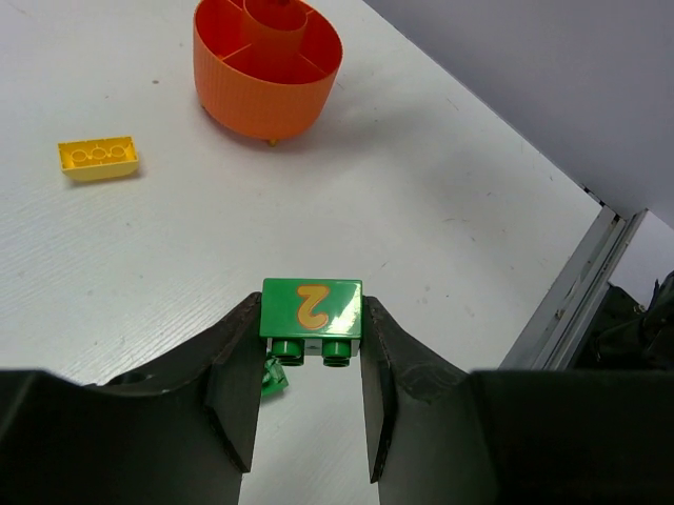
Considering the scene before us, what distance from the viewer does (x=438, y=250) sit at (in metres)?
0.467

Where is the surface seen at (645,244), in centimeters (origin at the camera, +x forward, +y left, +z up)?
(57.3, -44.3, 1.7)

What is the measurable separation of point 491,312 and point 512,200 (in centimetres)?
17.7

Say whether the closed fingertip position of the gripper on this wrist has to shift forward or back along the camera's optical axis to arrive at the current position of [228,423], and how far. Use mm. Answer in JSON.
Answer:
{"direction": "back", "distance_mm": 60}

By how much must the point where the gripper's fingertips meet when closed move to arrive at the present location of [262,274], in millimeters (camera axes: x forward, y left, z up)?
(242, 57, 0)

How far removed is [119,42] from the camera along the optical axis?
0.472 metres

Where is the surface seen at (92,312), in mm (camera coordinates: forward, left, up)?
(333, 192, -46)

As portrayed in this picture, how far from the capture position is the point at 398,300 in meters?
0.422

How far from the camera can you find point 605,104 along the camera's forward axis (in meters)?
0.570

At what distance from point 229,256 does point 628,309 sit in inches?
18.76

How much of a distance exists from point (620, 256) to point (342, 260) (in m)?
0.398

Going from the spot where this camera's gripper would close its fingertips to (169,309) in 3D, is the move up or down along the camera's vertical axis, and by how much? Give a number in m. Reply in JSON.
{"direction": "down", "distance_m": 0.029}

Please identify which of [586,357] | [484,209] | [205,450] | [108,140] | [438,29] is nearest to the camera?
[205,450]

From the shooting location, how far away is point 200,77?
40.7cm

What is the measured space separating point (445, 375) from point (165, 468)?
5.0cm

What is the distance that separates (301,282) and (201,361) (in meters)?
0.054

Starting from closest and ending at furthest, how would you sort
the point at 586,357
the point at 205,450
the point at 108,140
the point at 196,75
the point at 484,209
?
the point at 205,450
the point at 108,140
the point at 196,75
the point at 586,357
the point at 484,209

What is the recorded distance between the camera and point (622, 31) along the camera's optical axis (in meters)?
0.515

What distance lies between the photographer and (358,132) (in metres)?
0.519

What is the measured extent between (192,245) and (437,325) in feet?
0.834

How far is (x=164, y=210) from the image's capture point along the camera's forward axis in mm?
392

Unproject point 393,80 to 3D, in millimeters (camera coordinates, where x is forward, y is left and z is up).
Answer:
(588, -92, 252)

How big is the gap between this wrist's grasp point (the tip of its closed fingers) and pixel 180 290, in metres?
0.247

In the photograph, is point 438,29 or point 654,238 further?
point 438,29

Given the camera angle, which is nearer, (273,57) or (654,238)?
(273,57)

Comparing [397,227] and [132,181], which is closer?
[132,181]

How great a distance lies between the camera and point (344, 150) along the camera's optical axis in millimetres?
496
